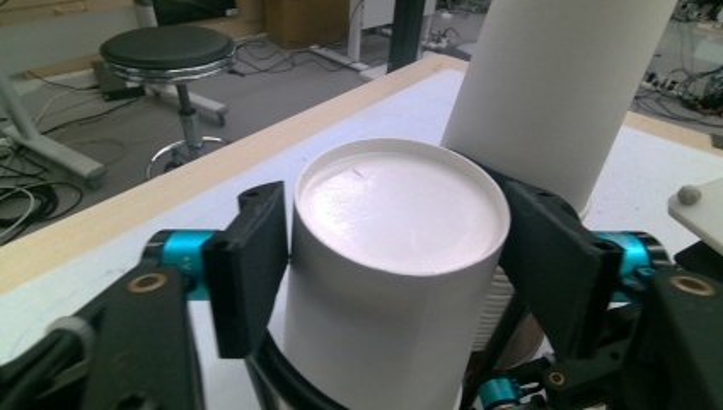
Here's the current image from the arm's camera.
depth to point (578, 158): 13.3 cm
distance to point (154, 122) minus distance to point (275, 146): 122.9 cm
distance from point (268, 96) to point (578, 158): 193.9 cm
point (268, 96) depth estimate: 190.9 cm
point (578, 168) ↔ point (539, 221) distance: 6.9 cm
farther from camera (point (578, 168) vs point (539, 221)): point (578, 168)
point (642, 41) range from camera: 11.3 cm
